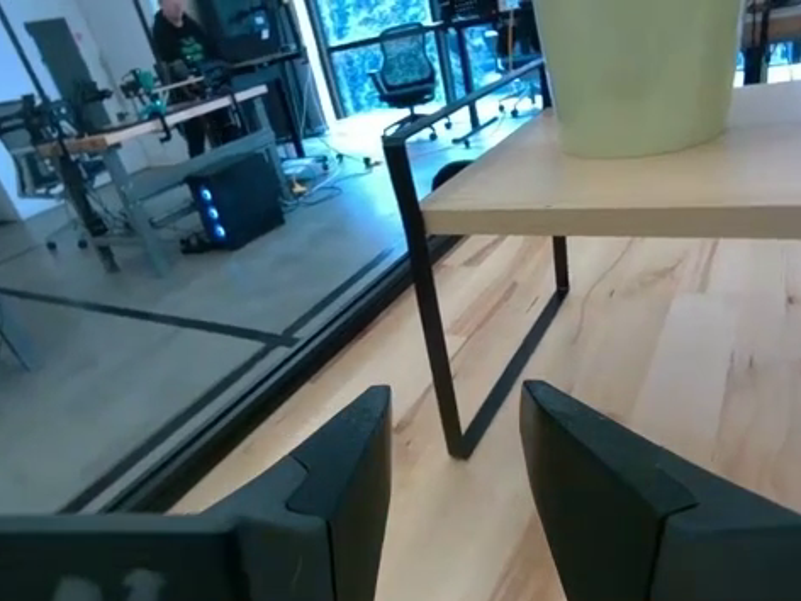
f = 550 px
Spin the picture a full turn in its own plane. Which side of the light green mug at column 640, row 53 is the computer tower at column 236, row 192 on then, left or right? Left
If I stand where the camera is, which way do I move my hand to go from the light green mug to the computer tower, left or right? Left
